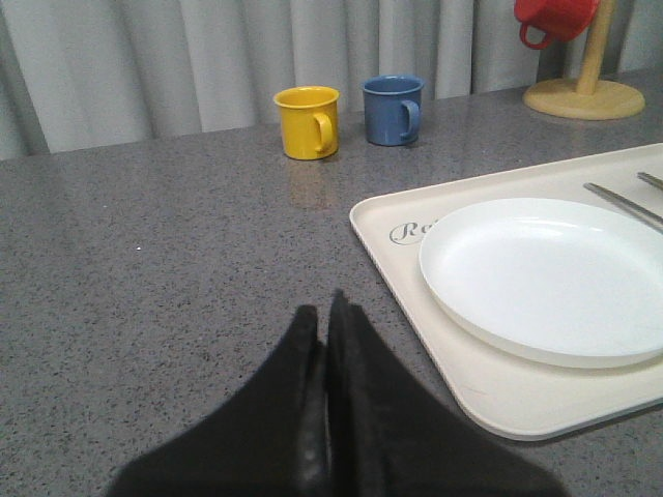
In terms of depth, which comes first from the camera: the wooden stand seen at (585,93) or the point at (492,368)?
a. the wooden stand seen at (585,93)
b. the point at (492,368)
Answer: b
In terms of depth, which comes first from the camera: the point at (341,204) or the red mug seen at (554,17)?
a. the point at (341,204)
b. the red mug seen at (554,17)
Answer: a
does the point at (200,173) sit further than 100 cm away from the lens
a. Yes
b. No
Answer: b
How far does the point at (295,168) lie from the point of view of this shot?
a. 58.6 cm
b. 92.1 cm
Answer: a
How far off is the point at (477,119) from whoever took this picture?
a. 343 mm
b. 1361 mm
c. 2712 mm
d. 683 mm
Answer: d
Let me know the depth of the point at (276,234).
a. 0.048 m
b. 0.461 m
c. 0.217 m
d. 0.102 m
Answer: b
